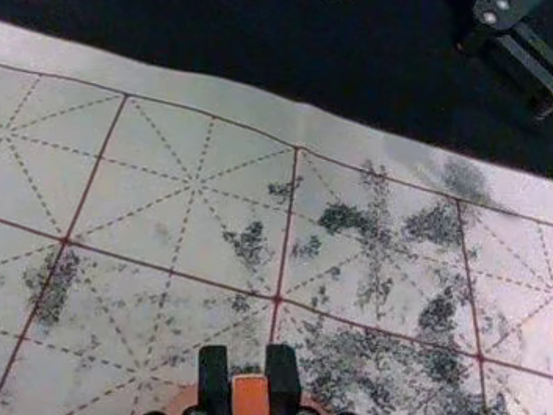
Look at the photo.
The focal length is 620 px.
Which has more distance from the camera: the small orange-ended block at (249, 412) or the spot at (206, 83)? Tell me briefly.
The more distant is the spot at (206, 83).
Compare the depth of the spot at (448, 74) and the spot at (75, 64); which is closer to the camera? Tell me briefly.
It's the spot at (75, 64).
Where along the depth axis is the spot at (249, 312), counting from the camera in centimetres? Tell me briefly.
I'd estimate 27.6 cm.
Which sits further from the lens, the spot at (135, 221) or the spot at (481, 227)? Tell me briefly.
The spot at (481, 227).
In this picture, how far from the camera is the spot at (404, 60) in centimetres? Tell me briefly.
Estimated at 43.8 cm.
